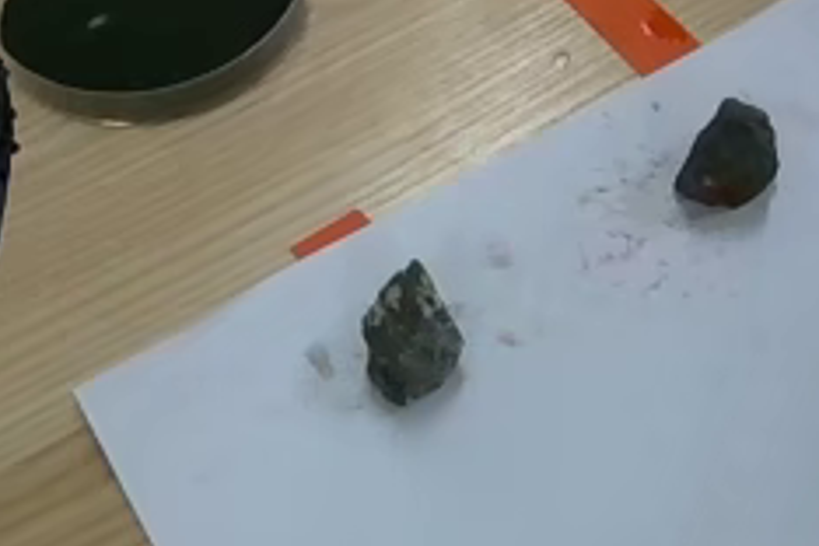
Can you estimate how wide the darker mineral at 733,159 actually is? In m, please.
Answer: 0.022 m
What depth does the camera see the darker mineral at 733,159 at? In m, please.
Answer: 0.323 m
